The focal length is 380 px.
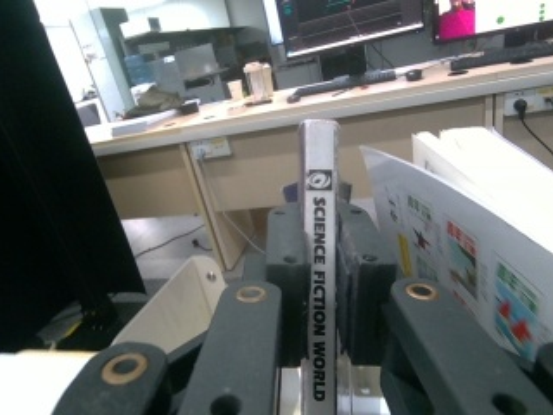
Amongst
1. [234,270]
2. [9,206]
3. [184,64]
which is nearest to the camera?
[9,206]

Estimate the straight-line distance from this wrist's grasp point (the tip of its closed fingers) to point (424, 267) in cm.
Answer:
10.9

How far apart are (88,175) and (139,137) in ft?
1.022

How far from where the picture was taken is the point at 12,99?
1257 mm

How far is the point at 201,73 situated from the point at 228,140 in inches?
108.96

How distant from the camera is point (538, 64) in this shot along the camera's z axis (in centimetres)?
119.4

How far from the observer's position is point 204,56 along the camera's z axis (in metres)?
3.897

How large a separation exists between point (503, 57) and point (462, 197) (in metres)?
1.531

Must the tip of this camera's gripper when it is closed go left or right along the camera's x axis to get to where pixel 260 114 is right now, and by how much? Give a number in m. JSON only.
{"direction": "left", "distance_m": 0.073}

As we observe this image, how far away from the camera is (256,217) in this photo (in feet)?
6.604

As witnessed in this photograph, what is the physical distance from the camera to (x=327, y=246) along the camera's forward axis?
0.294 ft

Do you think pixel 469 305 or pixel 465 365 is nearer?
pixel 465 365

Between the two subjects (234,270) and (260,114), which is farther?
(234,270)

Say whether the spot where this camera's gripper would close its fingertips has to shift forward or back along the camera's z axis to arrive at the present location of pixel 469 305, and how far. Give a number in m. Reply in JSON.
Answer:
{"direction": "forward", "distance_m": 0.045}

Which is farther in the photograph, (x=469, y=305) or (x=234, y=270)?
(x=234, y=270)

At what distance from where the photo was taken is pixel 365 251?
8.1cm

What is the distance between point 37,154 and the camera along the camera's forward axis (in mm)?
1335

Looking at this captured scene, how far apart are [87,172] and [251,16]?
2.908m

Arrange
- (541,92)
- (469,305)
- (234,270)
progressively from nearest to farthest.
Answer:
(469,305)
(541,92)
(234,270)

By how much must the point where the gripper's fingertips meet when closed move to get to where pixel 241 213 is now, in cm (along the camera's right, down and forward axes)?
(-18.6, 2.3, 176.8)

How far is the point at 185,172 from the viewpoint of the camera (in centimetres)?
164.8

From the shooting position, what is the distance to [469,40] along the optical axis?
1.545 meters

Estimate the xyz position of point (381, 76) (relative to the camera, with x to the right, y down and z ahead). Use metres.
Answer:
(0.431, -0.538, 1.540)

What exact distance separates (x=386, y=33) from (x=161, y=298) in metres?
1.675

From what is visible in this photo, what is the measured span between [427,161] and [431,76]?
1.366 m

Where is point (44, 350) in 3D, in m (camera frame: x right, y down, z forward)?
(-0.935, 0.574, 1.506)

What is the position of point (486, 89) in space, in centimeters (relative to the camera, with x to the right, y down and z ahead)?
(69.2, -39.0, 122.4)
